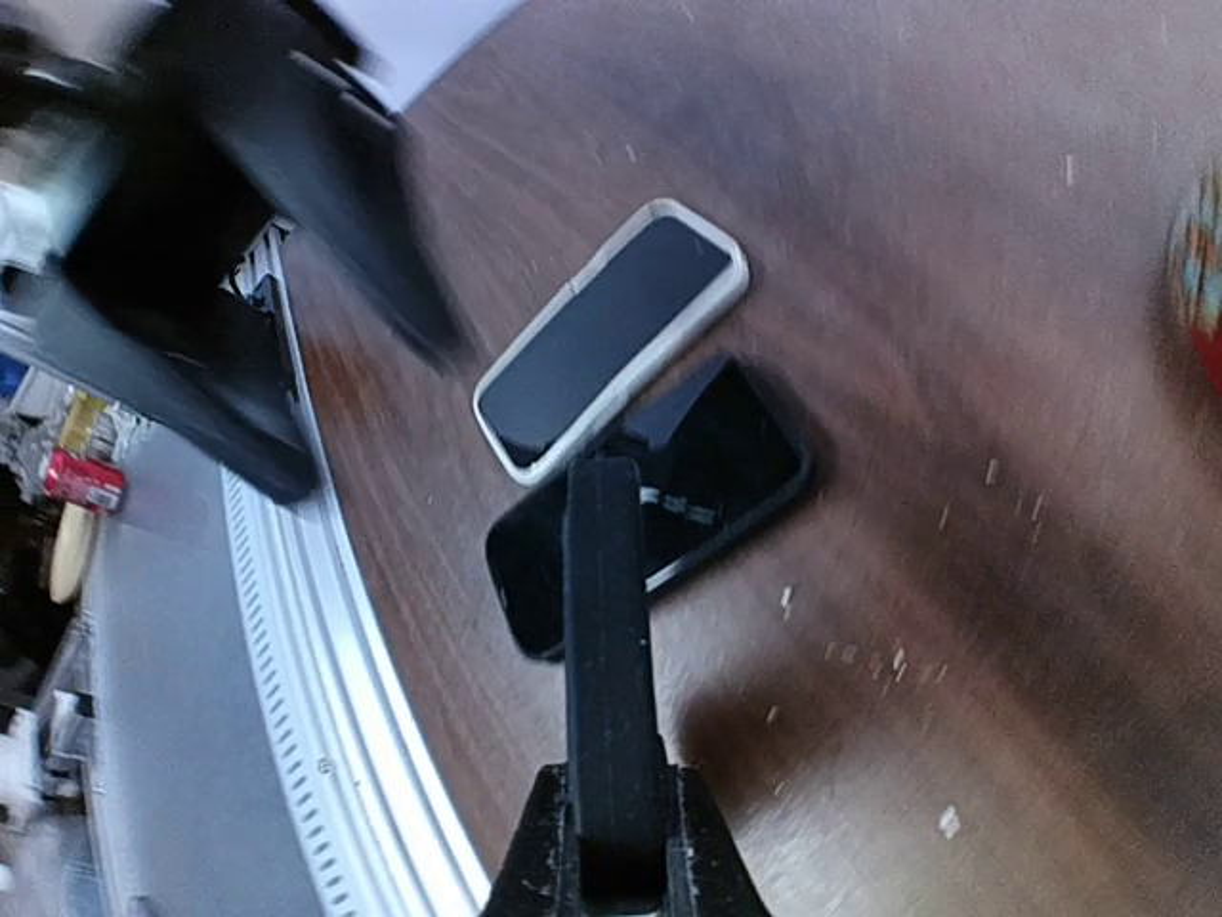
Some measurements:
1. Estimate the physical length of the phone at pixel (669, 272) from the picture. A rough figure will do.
15 cm or so.
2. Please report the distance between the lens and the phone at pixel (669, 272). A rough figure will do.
Estimated at 30 cm.
